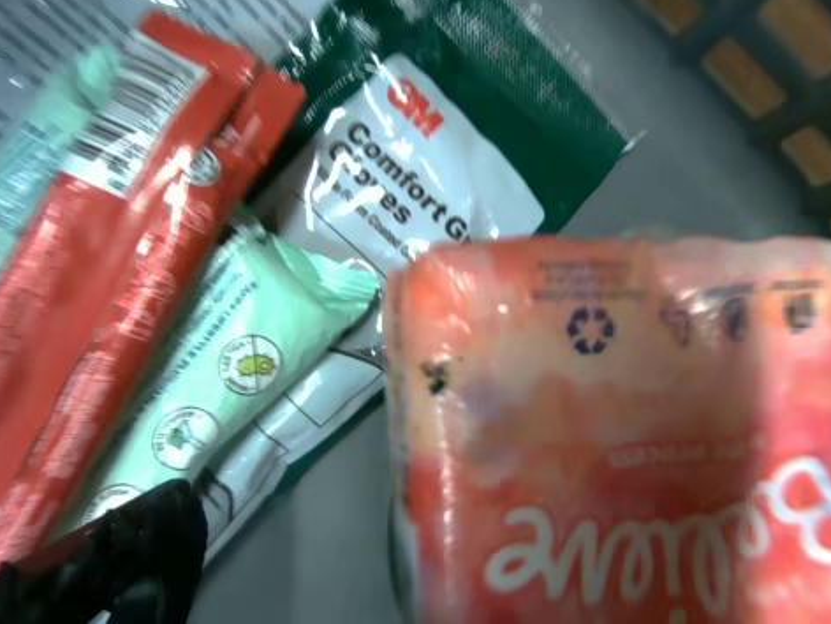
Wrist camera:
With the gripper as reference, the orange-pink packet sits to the right.
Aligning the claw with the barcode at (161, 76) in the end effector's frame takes 6.7 cm left and 6.4 cm up.
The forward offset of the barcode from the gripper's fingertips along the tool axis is 5.0 cm.
